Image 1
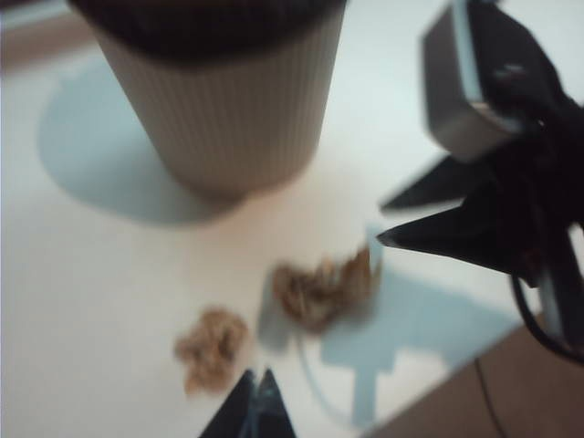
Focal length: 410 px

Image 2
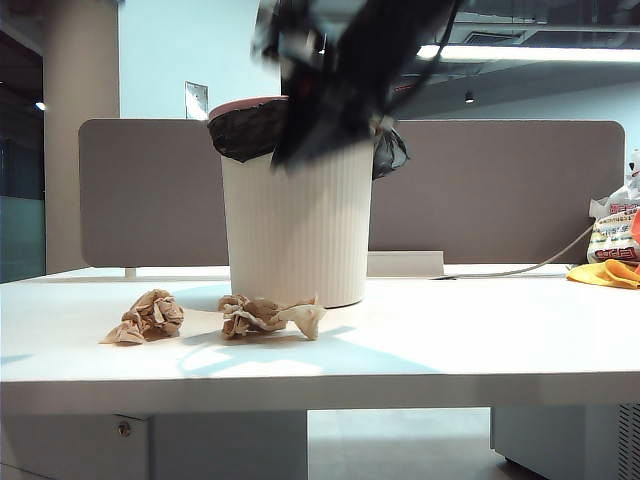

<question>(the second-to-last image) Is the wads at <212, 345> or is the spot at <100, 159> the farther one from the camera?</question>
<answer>the spot at <100, 159></answer>
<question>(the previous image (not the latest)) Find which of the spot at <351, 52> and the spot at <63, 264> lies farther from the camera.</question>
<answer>the spot at <351, 52></answer>
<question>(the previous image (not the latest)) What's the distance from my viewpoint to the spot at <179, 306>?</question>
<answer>15.2 inches</answer>
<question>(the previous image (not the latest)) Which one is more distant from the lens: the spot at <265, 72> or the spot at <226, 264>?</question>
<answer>the spot at <226, 264></answer>
